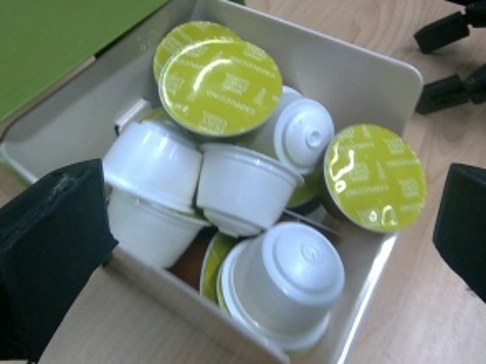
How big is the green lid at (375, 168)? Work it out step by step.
True size ≈ 5.1 cm
Opposite edges: (375, 126), (375, 230)
Size in pixels = 230 - 126 = 104 px
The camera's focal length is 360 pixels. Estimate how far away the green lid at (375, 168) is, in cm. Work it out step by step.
Distance = focal length × true size / size in pixels = 360 × 5.1 / 104 = 17.7 cm
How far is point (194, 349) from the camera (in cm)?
19.9
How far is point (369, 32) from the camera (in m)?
0.360
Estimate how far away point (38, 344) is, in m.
0.065
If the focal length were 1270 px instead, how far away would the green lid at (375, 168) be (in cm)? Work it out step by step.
Distance = focal length × true size / size in pixels = 1270 × 5.1 / 104 = 62.3 cm
